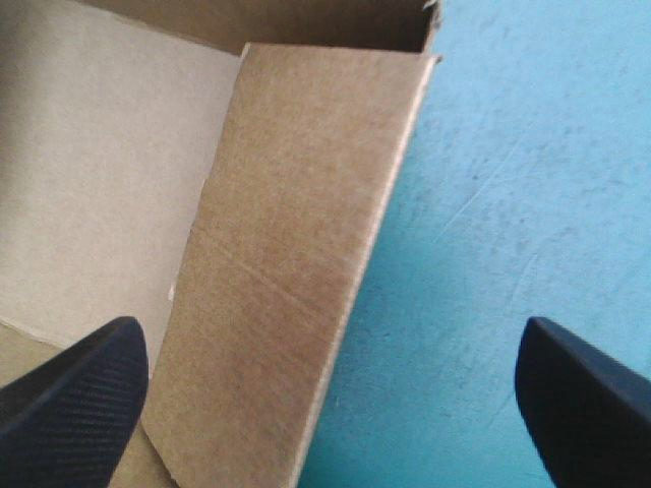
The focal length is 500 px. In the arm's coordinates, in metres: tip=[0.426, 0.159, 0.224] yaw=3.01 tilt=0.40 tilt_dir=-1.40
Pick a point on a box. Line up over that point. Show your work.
Box: at (329, 85)
Where the gripper would land: (339, 332)
Error right in the picture ≈ -0.006 m
Error up in the picture ≈ 0.077 m
Picture right, in the arm's axes = (cos(yaw), sin(yaw)) = (cos(3.01), sin(3.01)) = (-0.991, 0.131)
Picture up, in the arm's axes = (-sin(yaw), cos(yaw)) = (-0.131, -0.991)
Move = error right · picture right + error up · picture up = -0.006 · (-0.991, 0.131) + 0.077 · (-0.131, -0.991) = (-0.004, -0.077) m
New position = tip + move = (0.426, 0.159) + (-0.004, -0.077) = (0.422, 0.082) m
Length of the move = √((-0.004)² + (-0.077)²) = 0.077 m
Lined up to begin with (within 0.02 m)? 0.077 ≥ 0.02, so no
